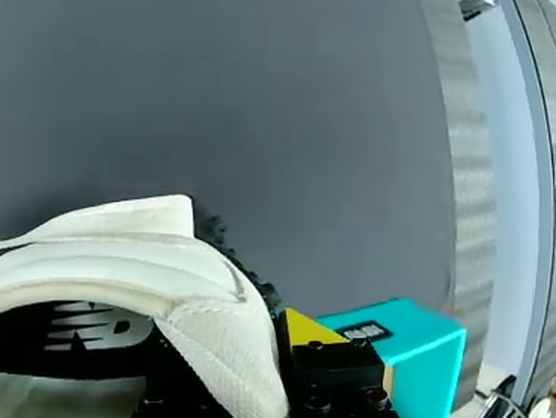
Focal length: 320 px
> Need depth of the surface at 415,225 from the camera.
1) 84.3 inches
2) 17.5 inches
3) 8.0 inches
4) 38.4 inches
2) 17.5 inches
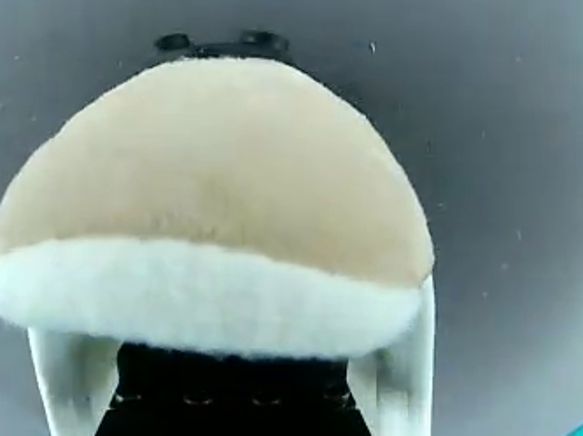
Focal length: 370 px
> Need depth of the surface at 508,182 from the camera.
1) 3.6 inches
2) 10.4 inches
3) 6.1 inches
3) 6.1 inches
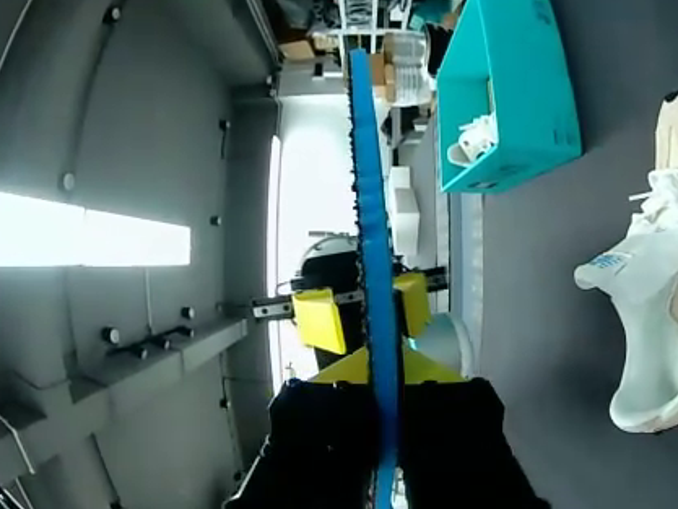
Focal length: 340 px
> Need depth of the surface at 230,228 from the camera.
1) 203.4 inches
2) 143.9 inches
1) 203.4 inches
